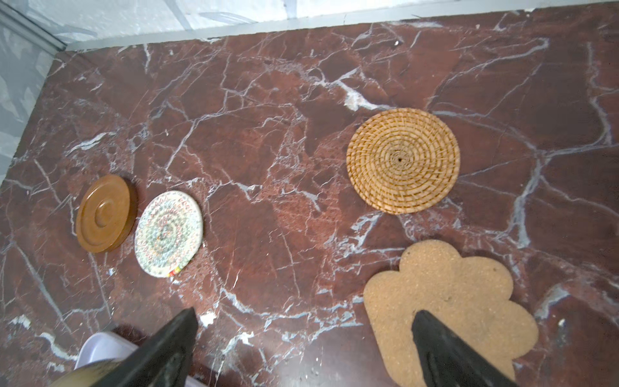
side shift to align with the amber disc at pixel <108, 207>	11.3 inches left
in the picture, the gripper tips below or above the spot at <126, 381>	above
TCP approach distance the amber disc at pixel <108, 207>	8.9 inches
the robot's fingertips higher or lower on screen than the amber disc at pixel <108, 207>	lower
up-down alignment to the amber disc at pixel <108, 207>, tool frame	3.0 inches down
